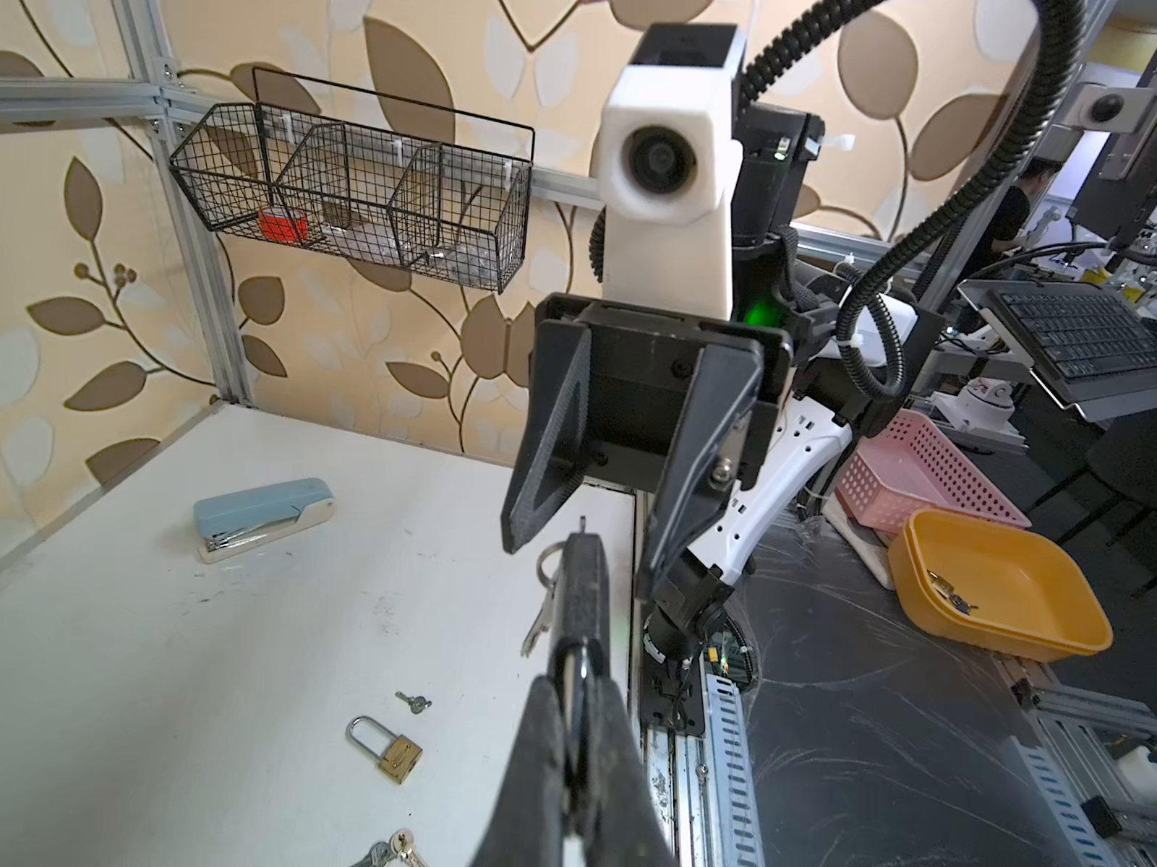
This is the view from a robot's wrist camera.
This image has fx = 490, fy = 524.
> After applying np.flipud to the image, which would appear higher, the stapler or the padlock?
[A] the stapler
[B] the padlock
[B]
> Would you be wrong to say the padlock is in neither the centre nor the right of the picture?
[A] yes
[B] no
[B]
